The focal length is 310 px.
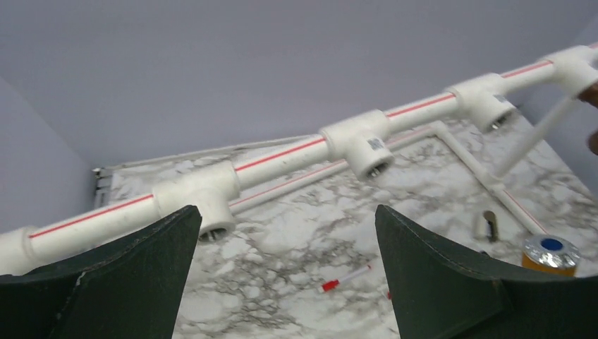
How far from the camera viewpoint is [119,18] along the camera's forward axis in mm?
483

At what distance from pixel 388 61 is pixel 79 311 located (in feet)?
2.296

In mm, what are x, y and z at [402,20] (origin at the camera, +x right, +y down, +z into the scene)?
(195, -295, 588)

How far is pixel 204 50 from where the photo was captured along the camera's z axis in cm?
55.7

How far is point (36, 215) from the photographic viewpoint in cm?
54.1

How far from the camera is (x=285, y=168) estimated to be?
0.261 meters

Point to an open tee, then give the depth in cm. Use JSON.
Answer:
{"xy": [201, 194], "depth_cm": 22.9}

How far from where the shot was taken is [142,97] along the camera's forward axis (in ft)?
2.008

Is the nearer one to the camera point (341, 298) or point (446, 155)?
point (341, 298)

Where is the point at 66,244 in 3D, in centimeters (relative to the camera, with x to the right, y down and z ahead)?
(-16.7, 5.0, 21.5)

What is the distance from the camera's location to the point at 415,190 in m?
0.710

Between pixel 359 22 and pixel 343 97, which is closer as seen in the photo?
pixel 359 22

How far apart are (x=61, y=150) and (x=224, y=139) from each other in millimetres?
340

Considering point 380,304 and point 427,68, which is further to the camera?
point 427,68

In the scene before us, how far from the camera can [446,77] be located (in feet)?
2.424

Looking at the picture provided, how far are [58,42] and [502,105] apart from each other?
642 millimetres

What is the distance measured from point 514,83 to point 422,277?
32.8cm

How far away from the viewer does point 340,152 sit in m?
0.267
